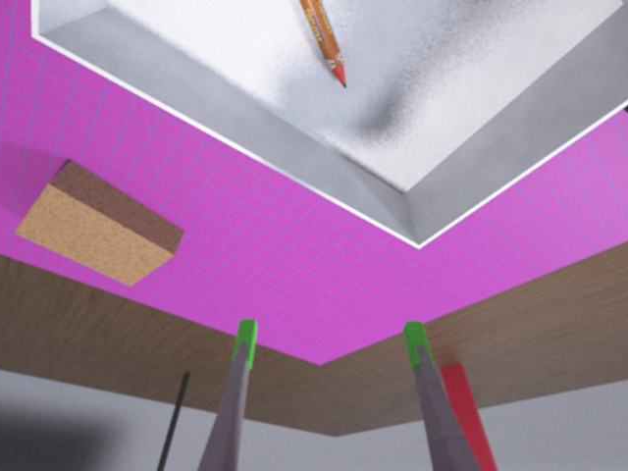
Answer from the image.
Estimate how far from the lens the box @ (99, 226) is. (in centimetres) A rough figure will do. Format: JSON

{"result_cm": 29}

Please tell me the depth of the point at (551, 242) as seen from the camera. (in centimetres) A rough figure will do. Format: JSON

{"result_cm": 36}

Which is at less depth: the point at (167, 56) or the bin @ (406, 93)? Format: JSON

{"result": "point at (167, 56)"}

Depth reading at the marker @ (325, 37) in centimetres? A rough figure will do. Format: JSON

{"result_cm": 20}

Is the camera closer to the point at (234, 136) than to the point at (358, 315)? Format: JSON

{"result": true}

